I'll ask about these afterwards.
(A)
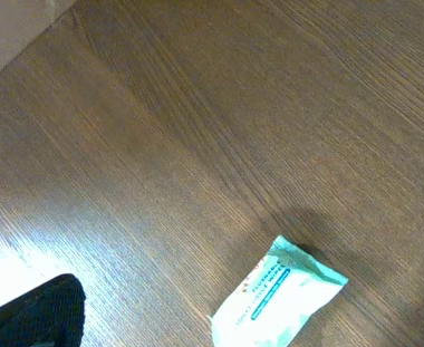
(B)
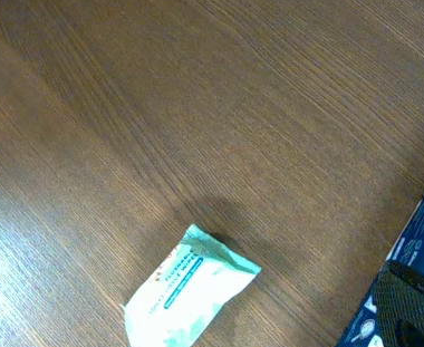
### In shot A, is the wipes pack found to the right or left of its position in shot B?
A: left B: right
B

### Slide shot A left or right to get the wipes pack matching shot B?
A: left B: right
A

